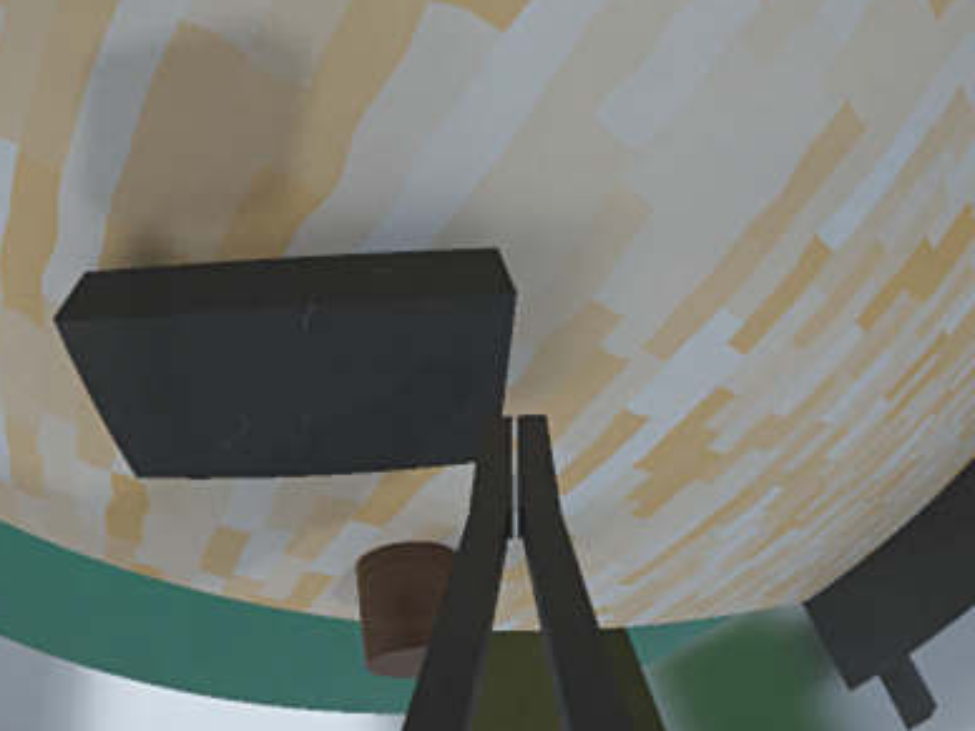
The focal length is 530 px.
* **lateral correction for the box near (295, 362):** 2.5 inches left
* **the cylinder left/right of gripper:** left
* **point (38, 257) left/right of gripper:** left
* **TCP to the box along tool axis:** 0.9 inches
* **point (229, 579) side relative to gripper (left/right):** left
